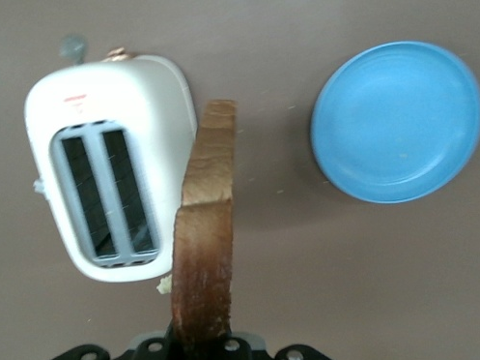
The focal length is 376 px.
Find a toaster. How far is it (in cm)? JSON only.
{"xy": [98, 111], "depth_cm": 33.7}
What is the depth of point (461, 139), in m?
0.46
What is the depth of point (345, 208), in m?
0.52
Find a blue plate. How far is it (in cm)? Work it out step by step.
Position in the image: (396, 122)
Opposite edges: (372, 47), (421, 196)
Apparent span = √((421 - 372)² + (196 - 47)²) = 157 px
Actual span ≈ 19.9 cm
Distance = focal length · actual span / apparent span = 376 · 19.9 / 157 = 47.7 cm
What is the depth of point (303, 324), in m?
0.58
